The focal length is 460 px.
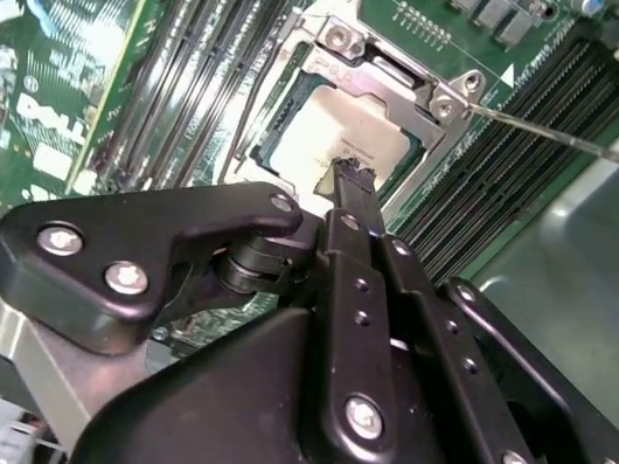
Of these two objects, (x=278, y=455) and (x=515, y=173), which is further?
(x=515, y=173)

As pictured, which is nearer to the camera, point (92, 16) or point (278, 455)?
point (278, 455)

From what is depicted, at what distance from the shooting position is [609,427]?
92 mm

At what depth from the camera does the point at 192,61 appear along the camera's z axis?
161 mm

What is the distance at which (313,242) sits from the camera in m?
0.12

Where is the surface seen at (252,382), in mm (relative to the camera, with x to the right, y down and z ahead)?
(-8, 22, 69)

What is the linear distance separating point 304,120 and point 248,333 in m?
0.11

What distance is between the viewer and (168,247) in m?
0.08

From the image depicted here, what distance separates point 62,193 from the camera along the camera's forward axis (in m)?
0.20

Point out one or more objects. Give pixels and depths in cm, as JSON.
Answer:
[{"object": "thin lever rod", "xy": [546, 129], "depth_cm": 16.0}, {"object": "cpu cover", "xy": [387, 76], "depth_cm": 16.0}]

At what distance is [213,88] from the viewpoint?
0.547 ft

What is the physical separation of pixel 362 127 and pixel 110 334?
12.5 centimetres

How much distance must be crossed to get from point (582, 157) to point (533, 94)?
0.04 metres

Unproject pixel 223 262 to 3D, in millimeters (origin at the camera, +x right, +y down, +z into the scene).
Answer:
(-20, 7, 110)

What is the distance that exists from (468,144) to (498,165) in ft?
0.05

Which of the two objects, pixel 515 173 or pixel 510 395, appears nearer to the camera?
pixel 510 395

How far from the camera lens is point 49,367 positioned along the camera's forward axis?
2.62 inches

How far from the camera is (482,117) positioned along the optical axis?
0.571 feet
